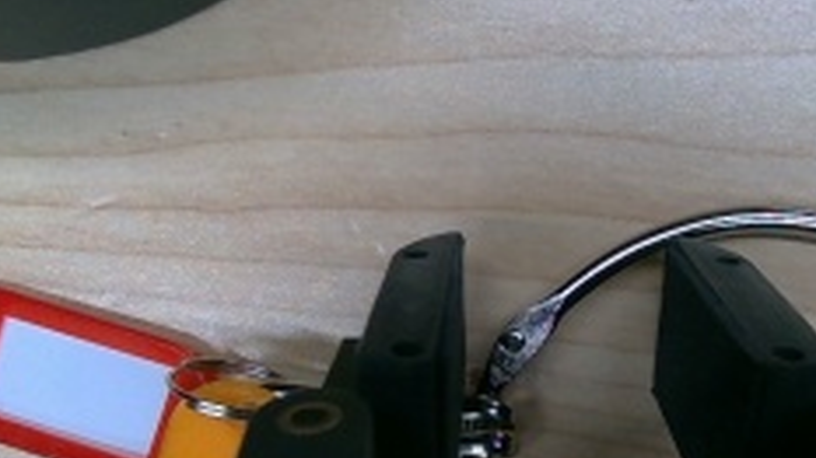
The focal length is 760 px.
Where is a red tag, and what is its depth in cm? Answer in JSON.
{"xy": [40, 372], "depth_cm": 11.0}
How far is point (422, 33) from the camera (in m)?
0.11
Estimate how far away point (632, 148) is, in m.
0.11
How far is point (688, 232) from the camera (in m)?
0.11
